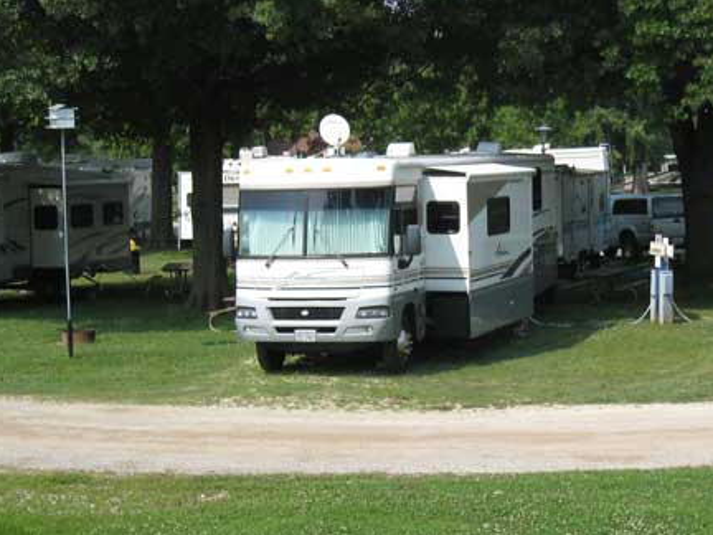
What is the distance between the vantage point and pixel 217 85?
2618cm

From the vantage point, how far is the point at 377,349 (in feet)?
62.0

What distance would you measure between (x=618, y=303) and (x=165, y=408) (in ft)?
42.8

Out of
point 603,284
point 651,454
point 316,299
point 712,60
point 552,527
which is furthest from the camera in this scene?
point 603,284

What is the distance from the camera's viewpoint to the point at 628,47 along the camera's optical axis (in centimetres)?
2318

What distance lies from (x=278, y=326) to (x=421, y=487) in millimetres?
7640

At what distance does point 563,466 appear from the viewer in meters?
11.5

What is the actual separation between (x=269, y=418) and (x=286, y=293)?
10.1 ft

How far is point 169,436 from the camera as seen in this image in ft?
44.1

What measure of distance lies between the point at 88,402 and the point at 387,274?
4043 mm

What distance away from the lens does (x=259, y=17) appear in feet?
66.7

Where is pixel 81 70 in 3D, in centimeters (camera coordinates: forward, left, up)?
(2297, 461, 332)

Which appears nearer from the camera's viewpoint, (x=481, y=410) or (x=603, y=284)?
(x=481, y=410)

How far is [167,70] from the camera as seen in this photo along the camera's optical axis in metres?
23.8

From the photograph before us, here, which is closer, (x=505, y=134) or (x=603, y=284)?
(x=603, y=284)

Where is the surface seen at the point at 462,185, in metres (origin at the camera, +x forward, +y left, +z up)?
(18.79, -1.48, 1.13)

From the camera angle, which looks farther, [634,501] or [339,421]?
[339,421]

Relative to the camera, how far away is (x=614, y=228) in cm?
3926

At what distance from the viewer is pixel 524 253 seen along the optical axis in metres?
21.2

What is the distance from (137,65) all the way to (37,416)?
34.2 feet

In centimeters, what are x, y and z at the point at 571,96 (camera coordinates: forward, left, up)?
(2470, -394, 313)

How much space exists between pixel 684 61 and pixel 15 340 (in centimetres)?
1212

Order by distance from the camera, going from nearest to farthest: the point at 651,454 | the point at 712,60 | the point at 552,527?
the point at 552,527, the point at 651,454, the point at 712,60
